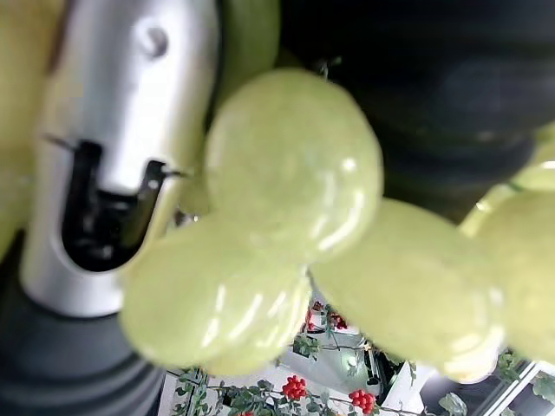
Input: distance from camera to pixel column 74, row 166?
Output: 6.7 cm
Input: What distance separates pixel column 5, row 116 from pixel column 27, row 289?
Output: 4.7 cm
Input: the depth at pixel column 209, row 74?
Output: 6.6 cm
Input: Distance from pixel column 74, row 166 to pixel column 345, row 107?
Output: 6.6 cm
